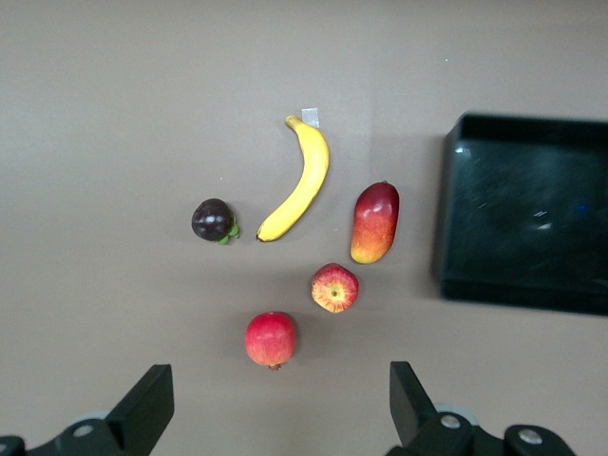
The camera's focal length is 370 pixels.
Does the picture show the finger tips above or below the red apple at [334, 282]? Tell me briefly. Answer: The finger tips appear below the red apple at [334, 282] in the picture.
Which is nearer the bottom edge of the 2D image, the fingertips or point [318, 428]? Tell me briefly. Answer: Point [318, 428] is nearer the bottom of the 2D image than the fingertips.
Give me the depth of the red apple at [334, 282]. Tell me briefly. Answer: Looks like 52.0 cm.
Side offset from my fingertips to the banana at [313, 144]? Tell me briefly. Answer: Around 1.9 cm right.
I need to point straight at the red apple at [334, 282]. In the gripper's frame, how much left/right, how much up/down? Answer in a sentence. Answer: Aligning the claw with the red apple at [334, 282] in the end effector's frame takes 4.9 cm right and 4.0 cm down.
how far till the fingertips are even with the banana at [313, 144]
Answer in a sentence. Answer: It's 36.9 cm.
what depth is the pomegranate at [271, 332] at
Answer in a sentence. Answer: I'd estimate 52.6 cm.
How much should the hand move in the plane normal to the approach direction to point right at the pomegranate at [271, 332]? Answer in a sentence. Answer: Move the gripper 4.1 cm left and 11.2 cm down.
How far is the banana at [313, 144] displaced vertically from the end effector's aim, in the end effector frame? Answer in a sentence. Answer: Moving 15.3 cm up aligns it.
